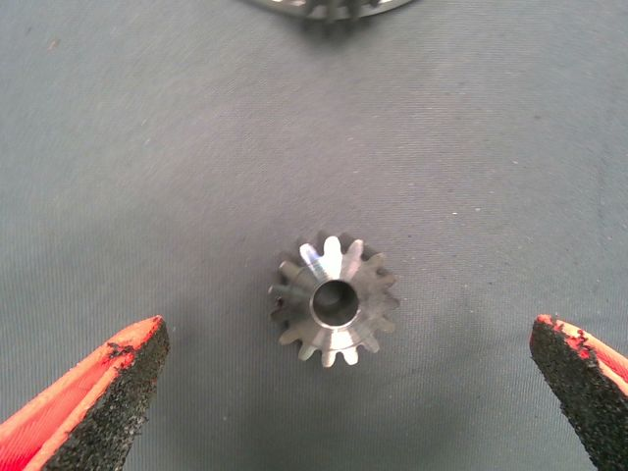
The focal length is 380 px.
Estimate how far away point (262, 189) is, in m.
0.130
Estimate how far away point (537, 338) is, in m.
0.093
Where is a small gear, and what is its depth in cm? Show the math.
Location: (335, 299)
Endpoints: (326, 238), (340, 353)
Span in the image = √((340 − 326)² + (353 − 238)²) = 116 px
Real span ≈ 3.6 cm
Distance from the camera = focal length × real span ÷ span in the image = 380 × 3.6 ÷ 116 = 11.8 cm
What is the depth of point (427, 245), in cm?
13.8
